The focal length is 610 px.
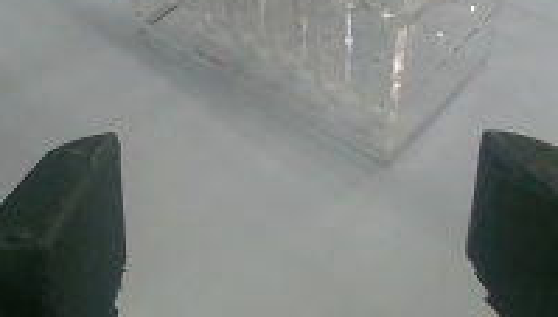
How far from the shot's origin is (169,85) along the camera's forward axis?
0.948ft

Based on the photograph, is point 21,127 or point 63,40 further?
point 63,40

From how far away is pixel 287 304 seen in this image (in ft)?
0.689

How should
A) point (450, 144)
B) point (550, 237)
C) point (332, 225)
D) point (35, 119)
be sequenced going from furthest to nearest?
point (35, 119), point (450, 144), point (332, 225), point (550, 237)

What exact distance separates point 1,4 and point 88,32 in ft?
0.206

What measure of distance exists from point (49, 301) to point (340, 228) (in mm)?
169

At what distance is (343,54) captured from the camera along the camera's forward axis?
0.231 m

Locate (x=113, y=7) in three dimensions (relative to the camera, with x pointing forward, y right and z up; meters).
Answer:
(0.334, -0.091, 0.083)

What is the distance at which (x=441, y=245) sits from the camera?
224 mm

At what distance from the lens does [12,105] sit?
0.933 ft

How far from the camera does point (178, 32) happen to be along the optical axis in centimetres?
31.2

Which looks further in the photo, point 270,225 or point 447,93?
point 447,93

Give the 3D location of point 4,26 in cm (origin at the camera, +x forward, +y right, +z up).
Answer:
(32.6, -14.9, 7.1)

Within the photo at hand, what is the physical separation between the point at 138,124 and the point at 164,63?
0.043 m

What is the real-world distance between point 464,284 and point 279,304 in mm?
65

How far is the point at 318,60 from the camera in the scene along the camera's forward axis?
246 mm

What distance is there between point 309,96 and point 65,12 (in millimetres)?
155

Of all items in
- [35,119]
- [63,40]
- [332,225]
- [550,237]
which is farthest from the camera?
[63,40]

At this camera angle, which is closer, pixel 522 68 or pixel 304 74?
pixel 304 74

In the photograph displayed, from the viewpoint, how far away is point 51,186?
3.22 inches

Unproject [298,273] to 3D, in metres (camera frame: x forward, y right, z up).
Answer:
(0.218, 0.007, -0.041)

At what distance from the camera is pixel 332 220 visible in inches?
9.19
